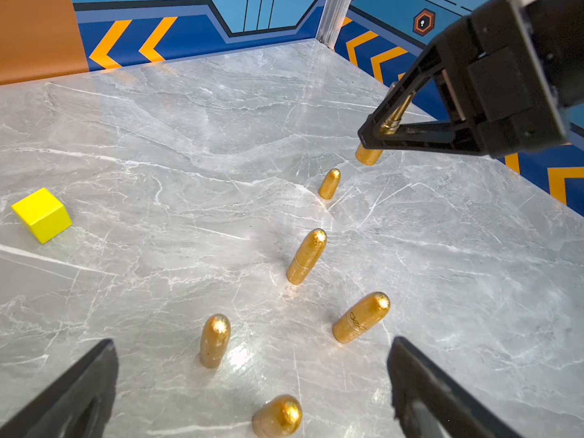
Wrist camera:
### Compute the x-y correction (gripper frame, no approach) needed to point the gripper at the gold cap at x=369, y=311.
Aligning the claw with the gold cap at x=369, y=311 in the gripper's own frame takes 3.4 inches to the right and 3.1 inches down.

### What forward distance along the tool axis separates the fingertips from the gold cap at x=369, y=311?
3.4 inches ahead.

